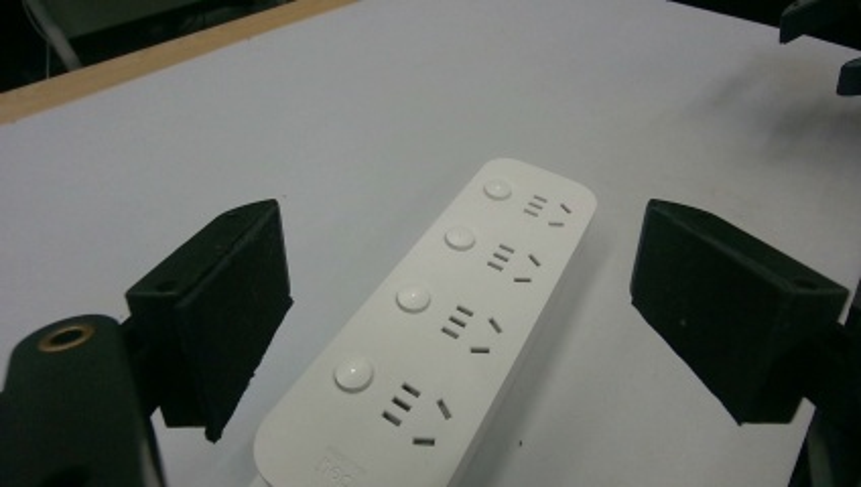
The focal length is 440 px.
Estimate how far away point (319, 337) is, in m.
0.217
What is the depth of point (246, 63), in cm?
41.0
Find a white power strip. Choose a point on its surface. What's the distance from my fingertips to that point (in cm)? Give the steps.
Where the fingertips would meet: pixel (450, 224), depth ≈ 10.8 cm
White power strip: pixel (378, 421), depth ≈ 16.0 cm
Forward = object depth − fingertip depth = 16.0 − 10.8 = 5.2 cm
Right of the fingertips ≈ -2.4 cm
Down from the fingertips ≈ 6.9 cm
Straight-line distance = √(forward² + right² + down²) = √(5.2² + (-2.4)² + 6.9²) = 9.0 cm
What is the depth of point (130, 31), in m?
1.463
